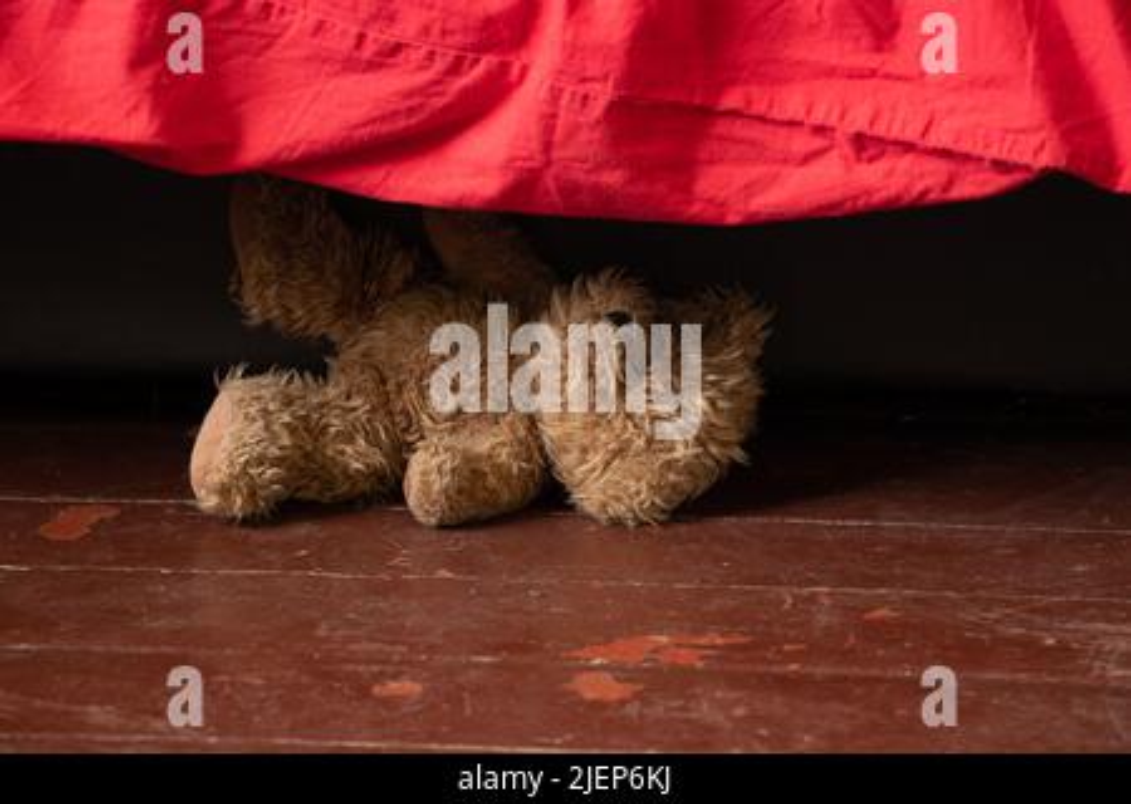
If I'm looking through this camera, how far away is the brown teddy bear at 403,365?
1.38 m
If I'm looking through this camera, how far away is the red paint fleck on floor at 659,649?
1.20 m
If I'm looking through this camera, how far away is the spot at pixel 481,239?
1.40 m
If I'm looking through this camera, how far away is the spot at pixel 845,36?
1.25 m
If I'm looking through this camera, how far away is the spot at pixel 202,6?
1.25 m
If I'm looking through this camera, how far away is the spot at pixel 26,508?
1.36 m
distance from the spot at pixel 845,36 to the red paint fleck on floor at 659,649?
0.30 m
